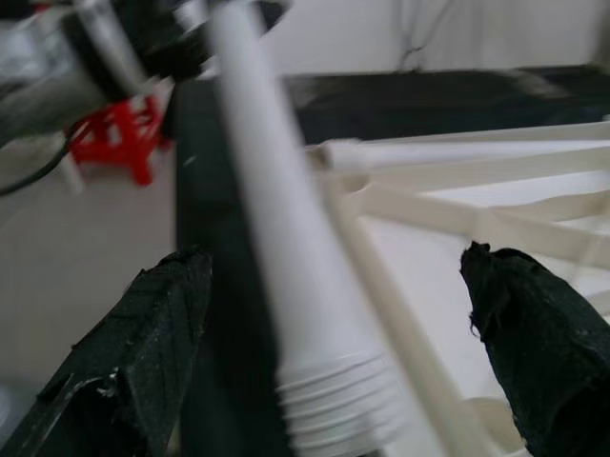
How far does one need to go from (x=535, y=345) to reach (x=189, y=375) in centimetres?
7.0

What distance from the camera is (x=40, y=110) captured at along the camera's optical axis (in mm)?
248

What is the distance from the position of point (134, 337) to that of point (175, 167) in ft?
1.335

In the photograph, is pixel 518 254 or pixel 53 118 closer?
pixel 518 254

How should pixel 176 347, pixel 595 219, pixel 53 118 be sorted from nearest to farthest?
1. pixel 176 347
2. pixel 53 118
3. pixel 595 219

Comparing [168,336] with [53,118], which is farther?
[53,118]

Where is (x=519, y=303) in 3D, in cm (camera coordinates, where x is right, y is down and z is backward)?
(4.4, 1.6, -7.8)

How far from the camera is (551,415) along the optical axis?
68mm

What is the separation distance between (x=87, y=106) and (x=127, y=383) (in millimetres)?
248

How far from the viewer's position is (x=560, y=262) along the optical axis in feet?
1.081

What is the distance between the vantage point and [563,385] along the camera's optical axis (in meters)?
0.065

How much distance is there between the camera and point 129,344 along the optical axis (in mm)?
65

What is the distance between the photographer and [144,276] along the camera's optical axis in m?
0.086

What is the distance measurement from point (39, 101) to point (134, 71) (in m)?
0.063

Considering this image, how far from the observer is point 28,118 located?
25.0 centimetres

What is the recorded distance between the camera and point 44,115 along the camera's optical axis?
0.825ft

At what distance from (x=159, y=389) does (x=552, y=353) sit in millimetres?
70

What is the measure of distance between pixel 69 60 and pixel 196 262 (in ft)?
0.686

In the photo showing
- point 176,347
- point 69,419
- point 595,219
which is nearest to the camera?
point 69,419

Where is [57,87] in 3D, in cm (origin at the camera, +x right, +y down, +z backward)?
(-15.4, -8.6, -23.9)

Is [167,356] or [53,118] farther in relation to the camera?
[53,118]

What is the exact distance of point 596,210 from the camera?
37.7 centimetres

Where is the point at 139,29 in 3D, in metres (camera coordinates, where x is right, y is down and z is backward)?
(-0.099, -0.117, -0.230)
